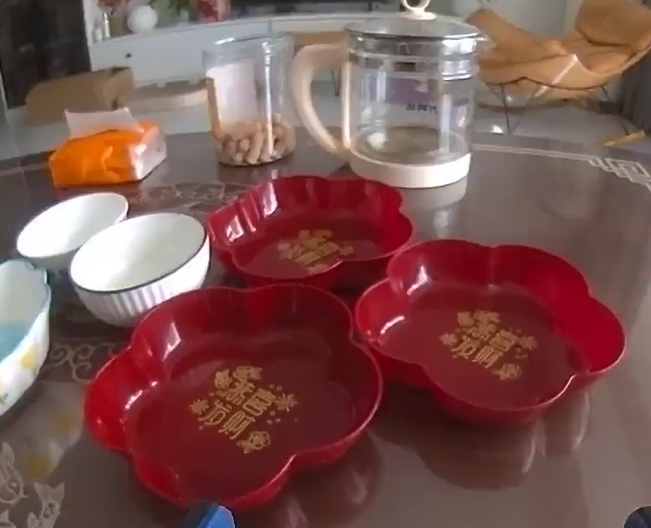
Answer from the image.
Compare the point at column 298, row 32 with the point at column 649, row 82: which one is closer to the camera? The point at column 649, row 82
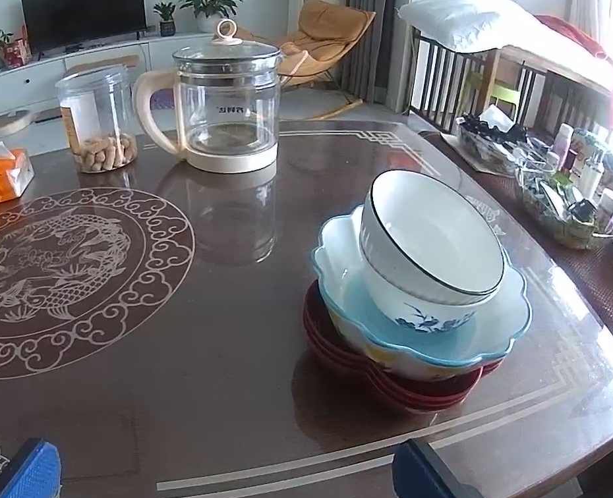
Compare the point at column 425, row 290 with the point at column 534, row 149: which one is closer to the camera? The point at column 425, row 290
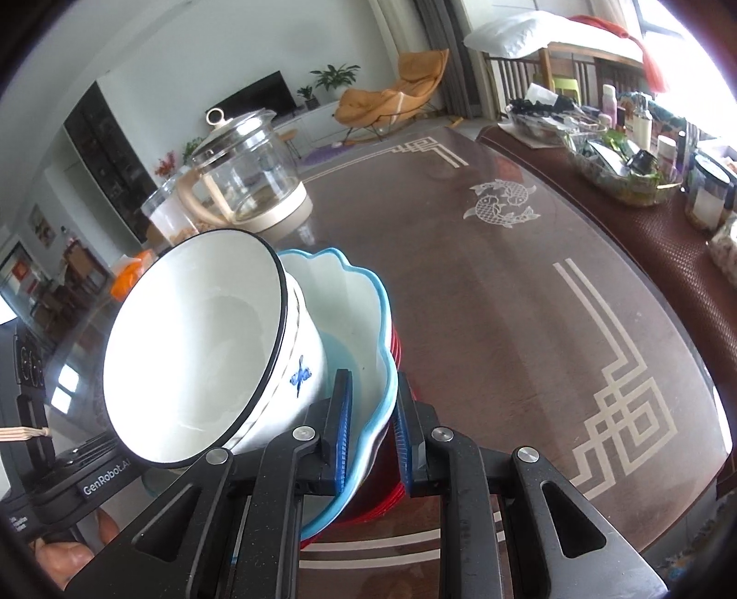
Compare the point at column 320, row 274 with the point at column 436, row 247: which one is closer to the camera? The point at column 320, row 274
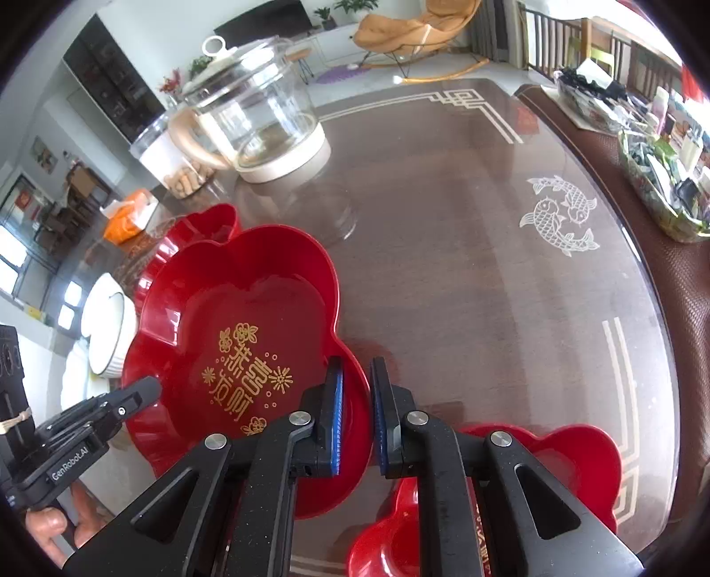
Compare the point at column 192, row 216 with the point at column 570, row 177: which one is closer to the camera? The point at column 570, row 177
